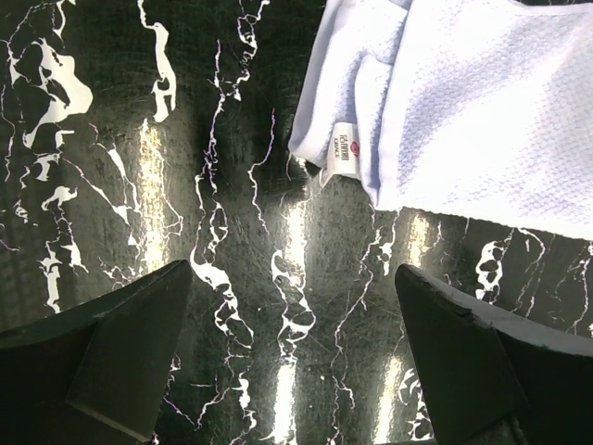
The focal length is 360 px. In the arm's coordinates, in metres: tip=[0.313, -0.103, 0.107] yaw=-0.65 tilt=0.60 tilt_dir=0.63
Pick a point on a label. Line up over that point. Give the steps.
Label: pixel (345, 147)
Where the gripper would land: (266, 211)
Offset right in the image ≈ 0.044 m
Offset up in the image ≈ 0.045 m
Image right, in the arm's axes = (cos(yaw), sin(yaw)) = (cos(-0.65), sin(-0.65)) = (0.796, -0.605)
Image up, in the arm's axes = (-sin(yaw), cos(yaw)) = (0.605, 0.796)
Move = offset right × image right + offset up × image up = 0.044 × (0.796, -0.605) + 0.045 × (0.605, 0.796) = (0.062, 0.009) m
Target = tip + move = (0.313, -0.103) + (0.062, 0.009) = (0.375, -0.094) m
Length of the move = √(0.062² + 0.009²) = 0.063 m
Lined up to begin with (within 0.02 m)? 0.063 ≥ 0.02, so no
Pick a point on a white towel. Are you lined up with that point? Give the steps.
White towel: pixel (357, 28)
Where the gripper would land: (266, 211)
Offset right in the image ≈ 0.052 m
Offset up in the image ≈ 0.111 m
Image right, in the arm's axes = (cos(yaw), sin(yaw)) = (cos(-0.65), sin(-0.65)) = (0.796, -0.605)
Image up, in the arm's axes = (-sin(yaw), cos(yaw)) = (0.605, 0.796)
Move = offset right × image right + offset up × image up = 0.052 × (0.796, -0.605) + 0.111 × (0.605, 0.796) = (0.109, 0.057) m
Target = tip + move = (0.313, -0.103) + (0.109, 0.057) = (0.422, -0.046) m
Length of the move = √(0.109² + 0.057²) = 0.123 m
Lined up (within 0.02 m)? 0.123 ≥ 0.02, so no
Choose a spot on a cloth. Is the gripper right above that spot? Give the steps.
Cloth: pixel (478, 132)
Where the gripper would land: (266, 211)
Offset right in the image ≈ 0.134 m
Offset up in the image ≈ 0.054 m
Image right, in the arm's axes = (cos(yaw), sin(yaw)) = (cos(-0.65), sin(-0.65)) = (0.796, -0.605)
Image up, in the arm's axes = (-sin(yaw), cos(yaw)) = (0.605, 0.796)
Move = offset right × image right + offset up × image up = 0.134 × (0.796, -0.605) + 0.054 × (0.605, 0.796) = (0.139, -0.038) m
Target = tip + move = (0.313, -0.103) + (0.139, -0.038) = (0.452, -0.141) m
Length of the move = √(0.139² + (-0.038)²) = 0.144 m
Lined up (within 0.02 m)? 0.144 ≥ 0.02, so no
